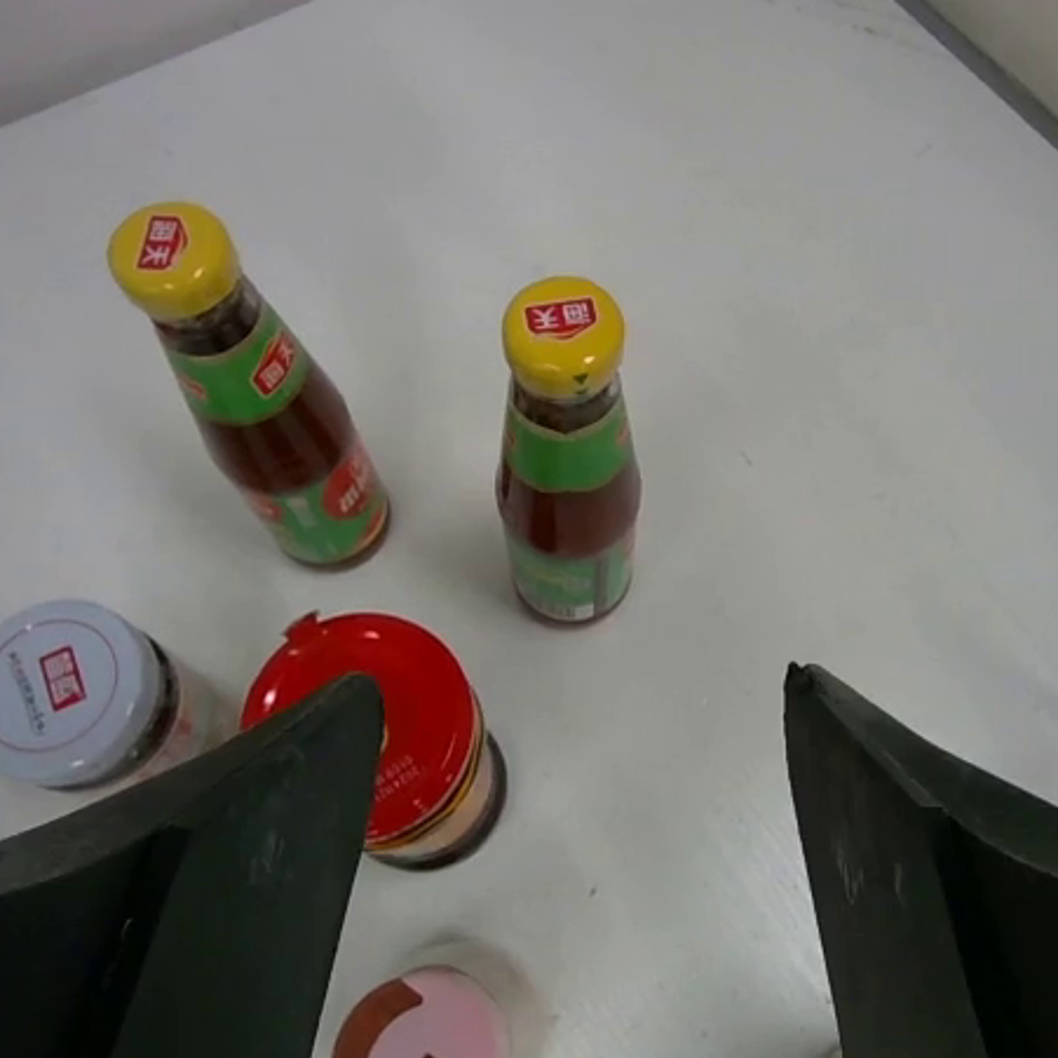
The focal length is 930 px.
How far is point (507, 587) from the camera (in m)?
0.419
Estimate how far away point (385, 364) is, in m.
0.460
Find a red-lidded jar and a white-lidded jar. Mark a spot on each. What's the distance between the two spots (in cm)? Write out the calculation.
Red-lidded jar: pixel (439, 775), depth: about 25.8 cm
White-lidded jar: pixel (71, 702), depth: about 29.8 cm
Difference in the image plane: about 12.8 cm
Depth difference = 29.8 - 25.8 = 4.0 cm
Total distance = sqrt(difference in the image plane^2 + depth difference^2) = sqrt(12.8^2 + 4.0^2) = 13.4 cm
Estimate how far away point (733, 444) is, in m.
0.448
